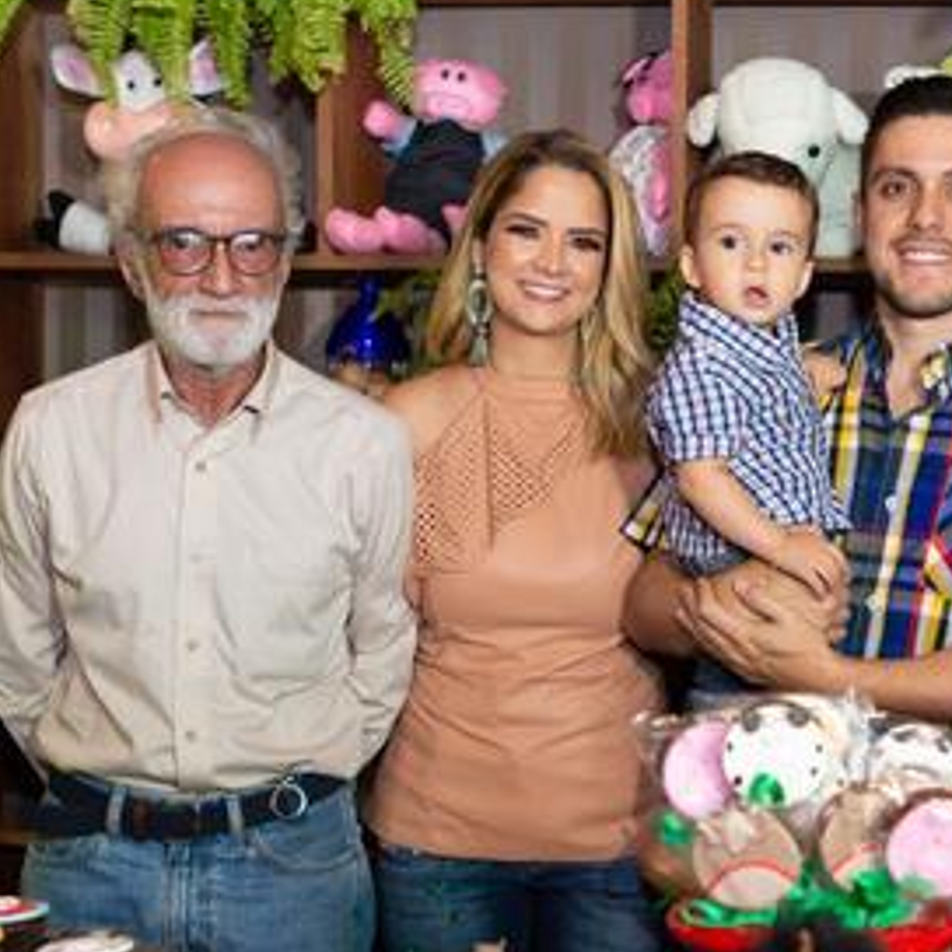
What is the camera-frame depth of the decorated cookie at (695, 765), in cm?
144.0
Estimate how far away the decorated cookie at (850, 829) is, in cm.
140.6
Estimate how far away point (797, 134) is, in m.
3.10
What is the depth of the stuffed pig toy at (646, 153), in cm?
324.3
